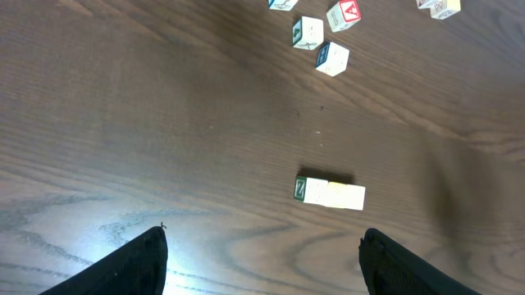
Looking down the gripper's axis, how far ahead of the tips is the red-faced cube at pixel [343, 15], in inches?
~12.9 inches
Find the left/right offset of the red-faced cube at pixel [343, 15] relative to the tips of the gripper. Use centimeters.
right by 10.6 centimeters
